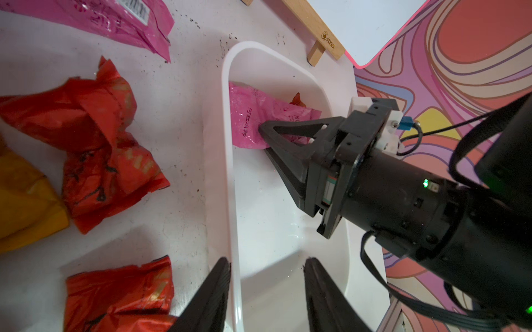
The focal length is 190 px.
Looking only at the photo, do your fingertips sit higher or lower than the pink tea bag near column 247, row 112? In the photo, the fingertips appear lower than the pink tea bag near column 247, row 112.
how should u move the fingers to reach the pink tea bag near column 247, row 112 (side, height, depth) 1.9 centimetres to the left, 4.7 centimetres up and 12.3 centimetres forward.
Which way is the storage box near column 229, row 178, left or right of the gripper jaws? For the storage box near column 229, row 178, it's left.
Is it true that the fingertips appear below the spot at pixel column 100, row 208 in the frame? Yes.
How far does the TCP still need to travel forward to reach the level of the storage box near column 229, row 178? Approx. 5.1 centimetres.
